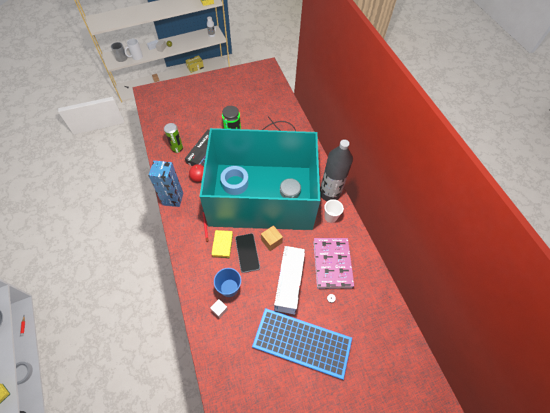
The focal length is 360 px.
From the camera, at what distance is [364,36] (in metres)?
1.263

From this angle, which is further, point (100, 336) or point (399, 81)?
point (100, 336)

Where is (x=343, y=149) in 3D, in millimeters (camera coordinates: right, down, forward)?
(230, -190, 1195)

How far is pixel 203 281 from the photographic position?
1258mm

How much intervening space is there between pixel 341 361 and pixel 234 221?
59.9 centimetres

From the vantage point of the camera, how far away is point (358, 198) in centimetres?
169.8

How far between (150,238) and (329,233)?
1.150 m

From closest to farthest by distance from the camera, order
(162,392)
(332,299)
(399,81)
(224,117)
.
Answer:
(399,81) < (332,299) < (224,117) < (162,392)

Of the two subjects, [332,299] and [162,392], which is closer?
[332,299]

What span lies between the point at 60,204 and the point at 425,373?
210.9cm

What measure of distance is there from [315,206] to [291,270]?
0.765 feet

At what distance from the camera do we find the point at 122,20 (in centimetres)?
217.8

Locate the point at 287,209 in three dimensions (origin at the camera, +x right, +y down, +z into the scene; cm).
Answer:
(4.4, 1.1, 123.6)

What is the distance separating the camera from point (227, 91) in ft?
5.697

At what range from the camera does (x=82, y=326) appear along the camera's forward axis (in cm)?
179.2

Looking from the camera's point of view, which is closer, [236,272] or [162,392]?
[236,272]

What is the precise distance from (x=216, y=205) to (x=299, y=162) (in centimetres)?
43.8

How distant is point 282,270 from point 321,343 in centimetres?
26.3

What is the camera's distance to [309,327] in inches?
46.23

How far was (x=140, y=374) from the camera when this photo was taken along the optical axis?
169.1cm

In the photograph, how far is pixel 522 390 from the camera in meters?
1.009

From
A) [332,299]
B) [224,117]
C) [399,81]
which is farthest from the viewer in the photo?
[224,117]

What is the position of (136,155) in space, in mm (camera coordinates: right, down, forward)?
(-910, -336, 2339)
